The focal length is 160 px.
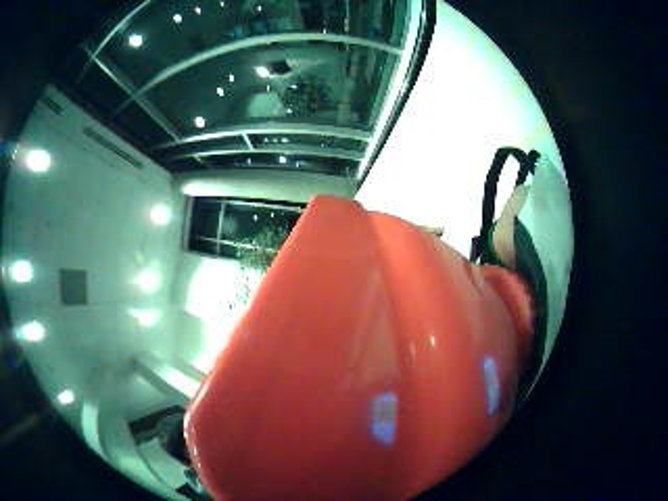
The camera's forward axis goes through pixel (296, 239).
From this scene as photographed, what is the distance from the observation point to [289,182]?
2362 mm

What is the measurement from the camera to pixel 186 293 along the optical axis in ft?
10.709

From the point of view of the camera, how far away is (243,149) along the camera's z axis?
7.453ft
